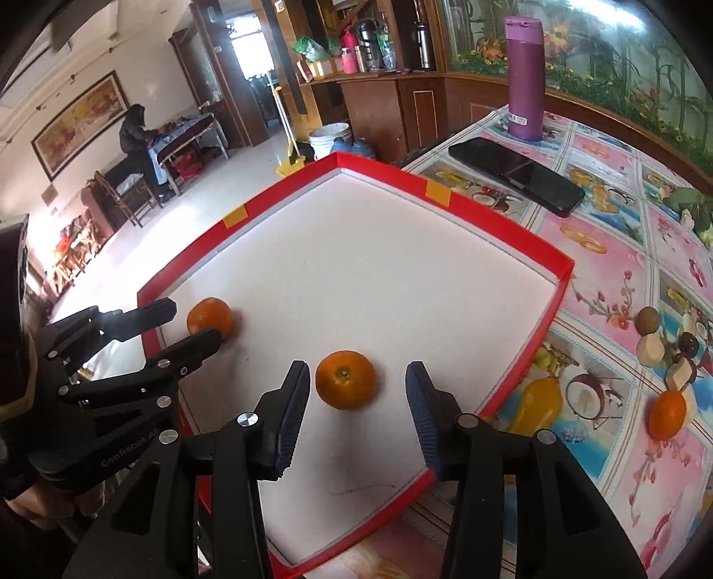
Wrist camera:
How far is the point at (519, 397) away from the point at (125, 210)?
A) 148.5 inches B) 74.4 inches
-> A
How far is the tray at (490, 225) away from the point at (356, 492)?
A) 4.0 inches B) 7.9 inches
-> B
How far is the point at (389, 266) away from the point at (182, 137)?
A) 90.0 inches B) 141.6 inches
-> B
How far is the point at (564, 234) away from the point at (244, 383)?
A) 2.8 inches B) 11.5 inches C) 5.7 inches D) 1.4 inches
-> B
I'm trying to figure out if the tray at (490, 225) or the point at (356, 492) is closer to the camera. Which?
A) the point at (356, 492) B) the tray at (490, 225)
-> A
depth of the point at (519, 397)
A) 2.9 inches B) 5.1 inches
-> B
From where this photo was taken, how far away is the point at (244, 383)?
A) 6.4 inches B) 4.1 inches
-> A
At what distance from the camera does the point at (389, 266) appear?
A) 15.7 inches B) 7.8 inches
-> B
